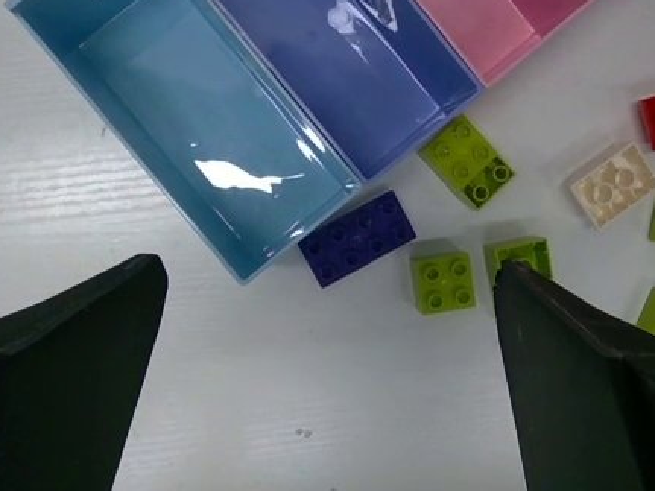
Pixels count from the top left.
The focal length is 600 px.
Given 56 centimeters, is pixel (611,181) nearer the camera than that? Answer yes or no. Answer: Yes.
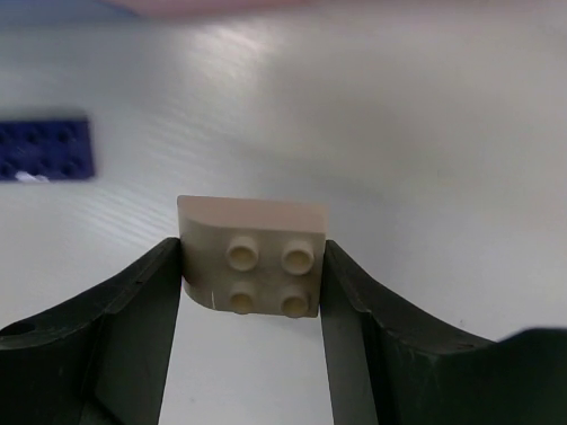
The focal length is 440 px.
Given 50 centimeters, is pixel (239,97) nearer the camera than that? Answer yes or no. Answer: Yes.
